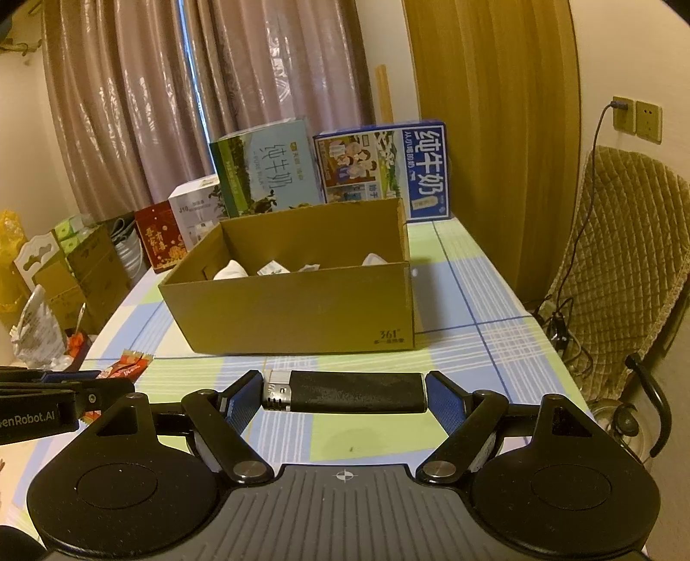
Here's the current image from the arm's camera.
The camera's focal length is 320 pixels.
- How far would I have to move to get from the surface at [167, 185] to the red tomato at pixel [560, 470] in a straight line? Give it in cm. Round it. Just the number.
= not in view
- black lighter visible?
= yes
